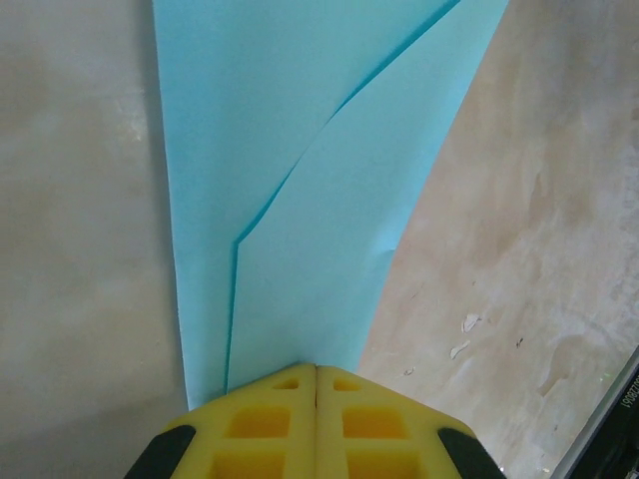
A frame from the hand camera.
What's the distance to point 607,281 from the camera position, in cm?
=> 22
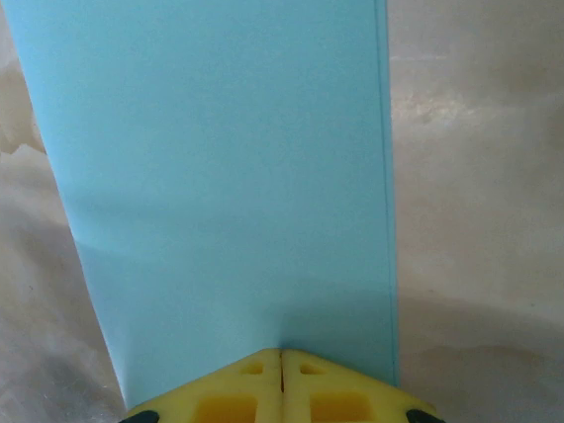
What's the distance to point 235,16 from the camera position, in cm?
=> 7
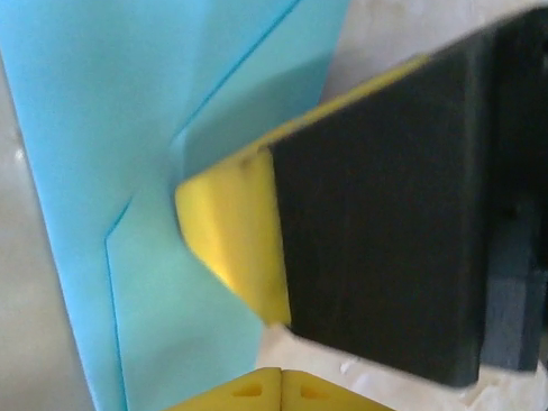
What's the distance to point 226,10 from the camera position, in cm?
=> 11
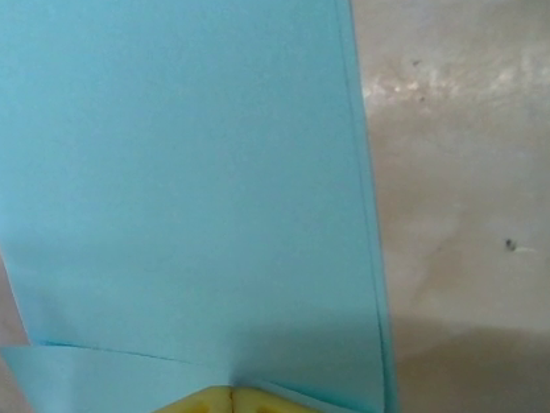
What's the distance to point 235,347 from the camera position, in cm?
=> 9
